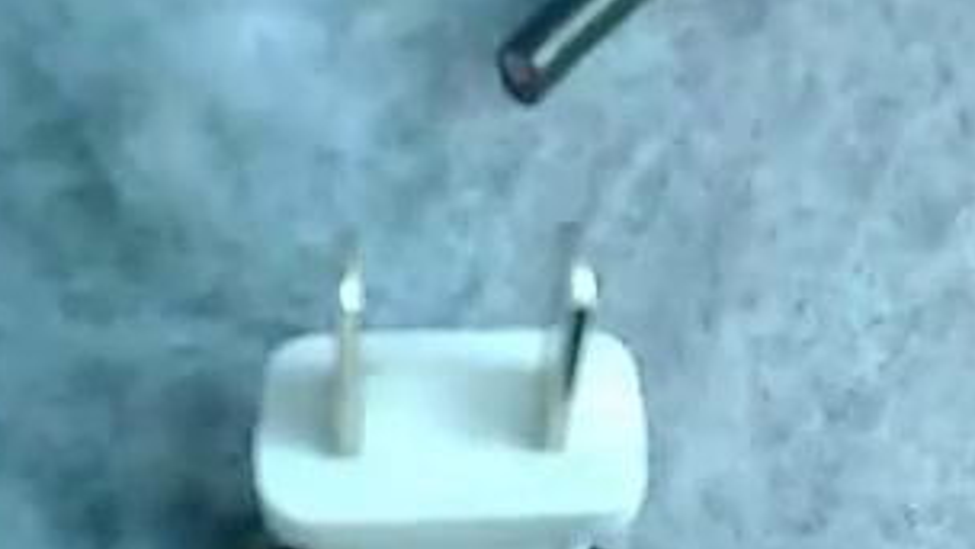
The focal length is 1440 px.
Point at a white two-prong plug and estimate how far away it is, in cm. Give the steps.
Position in the image: (444, 467)
Edges: (258, 496), (643, 496)
Span in the image = 643 - 258 = 385 px
Physical span: about 2.6 cm
Distance from the camera = focal length * physical span / span in the image = 1440 * 2.6 / 385 = 9.7 cm
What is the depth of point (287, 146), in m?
0.126
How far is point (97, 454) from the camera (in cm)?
12.7
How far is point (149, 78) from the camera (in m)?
0.119
